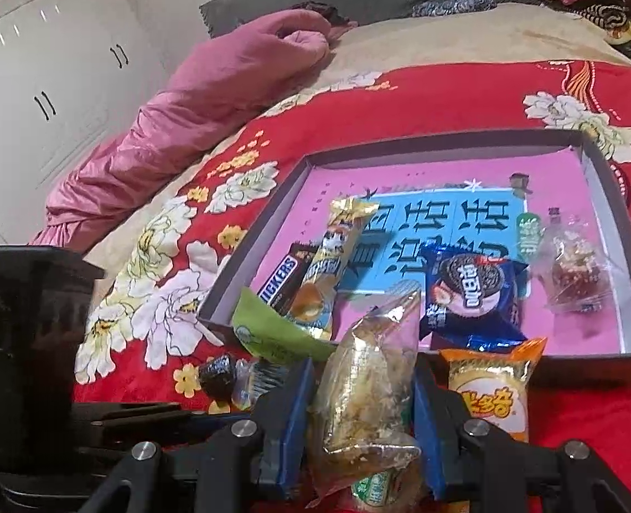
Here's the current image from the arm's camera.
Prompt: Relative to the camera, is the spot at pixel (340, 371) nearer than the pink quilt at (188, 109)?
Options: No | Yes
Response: Yes

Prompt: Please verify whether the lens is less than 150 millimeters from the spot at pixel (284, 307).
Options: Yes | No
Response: No

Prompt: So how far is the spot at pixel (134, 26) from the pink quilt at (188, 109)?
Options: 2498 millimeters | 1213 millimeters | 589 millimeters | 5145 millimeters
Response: 2498 millimeters

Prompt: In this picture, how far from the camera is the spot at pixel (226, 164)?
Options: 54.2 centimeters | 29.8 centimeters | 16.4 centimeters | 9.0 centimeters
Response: 54.2 centimeters

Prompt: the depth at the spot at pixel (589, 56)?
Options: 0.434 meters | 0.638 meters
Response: 0.434 meters

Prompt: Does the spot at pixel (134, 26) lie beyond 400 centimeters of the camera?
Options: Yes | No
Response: No

